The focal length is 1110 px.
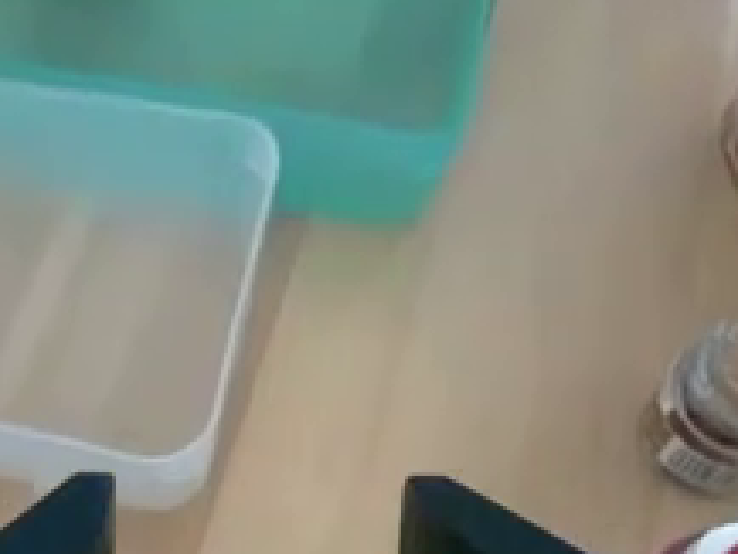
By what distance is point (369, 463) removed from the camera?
38.1 centimetres

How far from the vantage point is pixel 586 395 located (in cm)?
40.3

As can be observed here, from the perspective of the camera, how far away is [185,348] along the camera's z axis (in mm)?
396

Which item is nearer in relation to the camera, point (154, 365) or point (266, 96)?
point (154, 365)

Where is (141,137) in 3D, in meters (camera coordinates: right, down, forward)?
(-0.081, -0.049, 0.383)

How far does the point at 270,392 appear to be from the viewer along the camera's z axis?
391mm

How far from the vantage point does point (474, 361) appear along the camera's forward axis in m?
0.41

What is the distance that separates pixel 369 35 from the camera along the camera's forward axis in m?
0.48

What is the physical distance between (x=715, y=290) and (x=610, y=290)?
0.04 meters

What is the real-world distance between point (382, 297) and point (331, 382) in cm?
4.0

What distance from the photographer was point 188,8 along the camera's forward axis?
1.581 feet

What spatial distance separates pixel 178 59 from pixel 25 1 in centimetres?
7.8

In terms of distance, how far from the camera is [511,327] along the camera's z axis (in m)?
0.41

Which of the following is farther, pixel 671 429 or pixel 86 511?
pixel 671 429

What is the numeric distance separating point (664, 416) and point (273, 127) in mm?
158

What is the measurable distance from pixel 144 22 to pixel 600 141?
0.642 ft

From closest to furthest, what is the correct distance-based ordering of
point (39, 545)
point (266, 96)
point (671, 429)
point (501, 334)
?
point (39, 545) < point (671, 429) < point (501, 334) < point (266, 96)

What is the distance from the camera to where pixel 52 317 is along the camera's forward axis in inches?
15.63

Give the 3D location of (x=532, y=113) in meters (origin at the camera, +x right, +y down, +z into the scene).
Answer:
(0.062, -0.065, 0.467)

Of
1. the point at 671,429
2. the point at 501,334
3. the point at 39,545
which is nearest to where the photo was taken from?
the point at 39,545

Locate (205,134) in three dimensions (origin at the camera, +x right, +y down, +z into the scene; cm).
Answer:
(-5.7, -4.9, 37.6)

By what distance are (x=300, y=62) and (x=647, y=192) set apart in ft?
0.48
